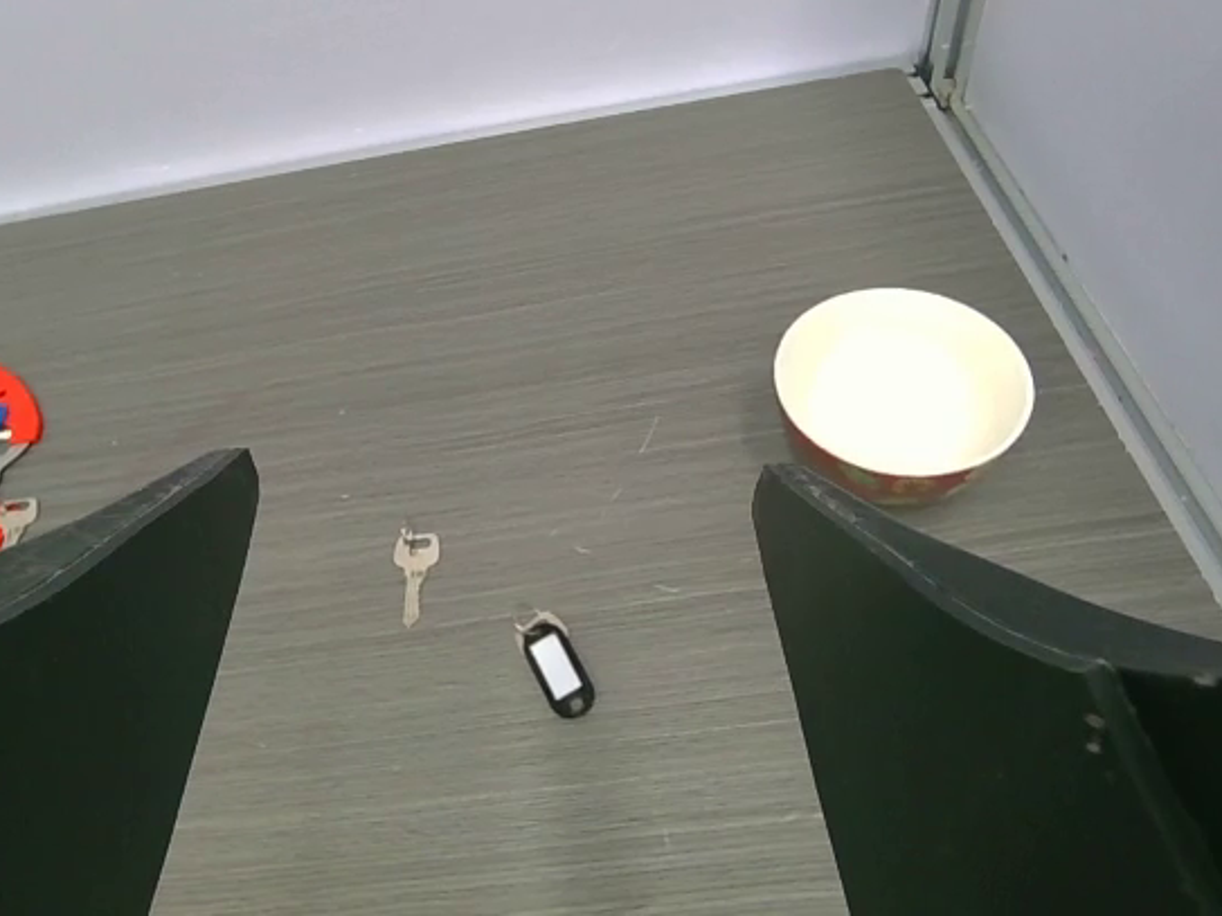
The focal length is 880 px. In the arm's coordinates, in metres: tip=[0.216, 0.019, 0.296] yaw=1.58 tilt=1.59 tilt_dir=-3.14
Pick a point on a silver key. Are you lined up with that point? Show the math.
Silver key: pixel (417, 550)
Going straight down, the gripper lands at: (643, 867)
Offset right in the picture ≈ -0.106 m
Offset up in the picture ≈ 0.156 m
Picture right, in the arm's axes = (cos(yaw), sin(yaw)) = (cos(1.58), sin(1.58)) = (-0.009, 1.000)
Picture up, in the arm's axes = (-sin(yaw), cos(yaw)) = (-1.000, -0.009)
Move = offset right × picture right + offset up × picture up = -0.106 × (-0.009, 1.000) + 0.156 × (-1.000, -0.009) = (-0.155, -0.107) m
New position = tip + move = (0.216, 0.019) + (-0.155, -0.107) = (0.061, -0.088) m
Distance to move = √((-0.155)² + (-0.107)²) = 0.188 m
Lined up (within 0.02 m)? 0.188 ≥ 0.02, so no
